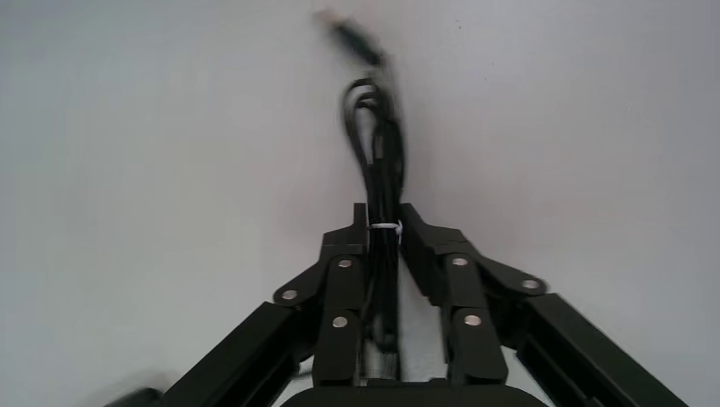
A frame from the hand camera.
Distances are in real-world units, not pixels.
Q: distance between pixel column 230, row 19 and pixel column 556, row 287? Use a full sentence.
The straight-line distance between pixel column 230, row 19 and pixel column 556, row 287 is 201 mm.
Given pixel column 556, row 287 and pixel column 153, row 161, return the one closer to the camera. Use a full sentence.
Between pixel column 556, row 287 and pixel column 153, row 161, the one more in the foreground is pixel column 556, row 287.
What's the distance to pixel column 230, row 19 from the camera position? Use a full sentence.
The distance between the lens and pixel column 230, row 19 is 187 mm.
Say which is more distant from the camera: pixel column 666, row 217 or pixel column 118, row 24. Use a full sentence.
Comparing pixel column 666, row 217 with pixel column 118, row 24, the object at greater depth is pixel column 118, row 24.
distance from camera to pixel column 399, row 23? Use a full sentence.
The estimated depth of pixel column 399, row 23 from the camera is 170 mm.
